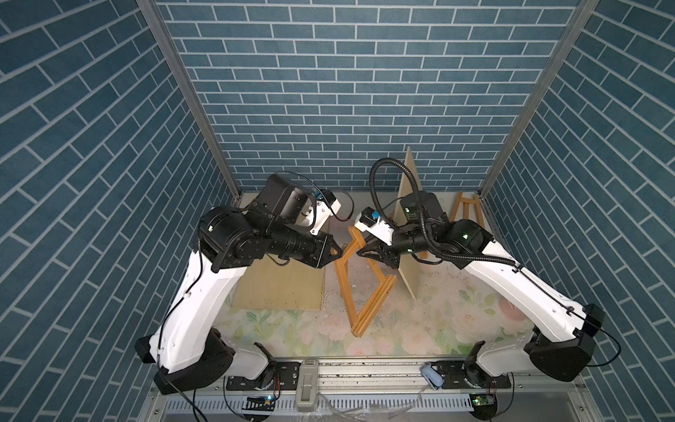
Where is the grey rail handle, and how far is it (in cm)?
(307, 384), 72.3 cm
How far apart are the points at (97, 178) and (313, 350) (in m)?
0.708
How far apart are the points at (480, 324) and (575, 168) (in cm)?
56.1
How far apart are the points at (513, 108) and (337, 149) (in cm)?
68.0
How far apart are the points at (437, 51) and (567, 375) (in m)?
0.867
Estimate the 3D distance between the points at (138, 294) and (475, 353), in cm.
89.5
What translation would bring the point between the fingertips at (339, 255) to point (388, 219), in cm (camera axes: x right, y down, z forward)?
10.4, -7.7, -1.4
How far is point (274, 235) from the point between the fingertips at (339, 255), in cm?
18.5
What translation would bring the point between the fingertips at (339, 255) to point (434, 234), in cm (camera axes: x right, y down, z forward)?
18.5, -5.1, -6.8
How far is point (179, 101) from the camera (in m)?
0.867
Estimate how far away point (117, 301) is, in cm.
62.2
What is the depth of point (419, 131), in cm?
102.2
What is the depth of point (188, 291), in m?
0.353
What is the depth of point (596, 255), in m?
0.696
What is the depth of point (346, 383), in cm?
74.5
